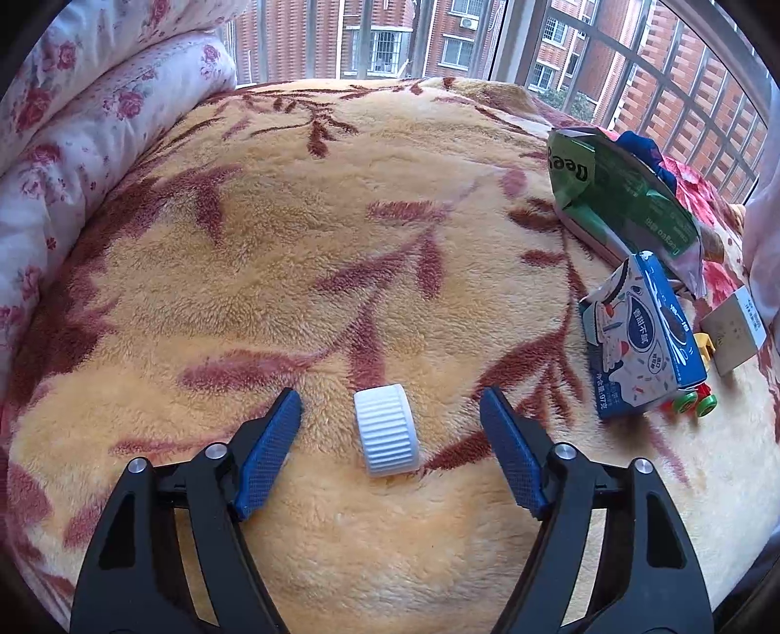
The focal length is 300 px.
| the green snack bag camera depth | 17.5cm |
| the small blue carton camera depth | 10.4cm |
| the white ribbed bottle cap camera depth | 8.5cm |
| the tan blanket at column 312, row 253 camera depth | 14.9cm |
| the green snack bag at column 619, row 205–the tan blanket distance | 22.9cm |
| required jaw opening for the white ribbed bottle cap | 1.7cm |
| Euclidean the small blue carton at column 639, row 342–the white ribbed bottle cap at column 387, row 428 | 11.9cm |
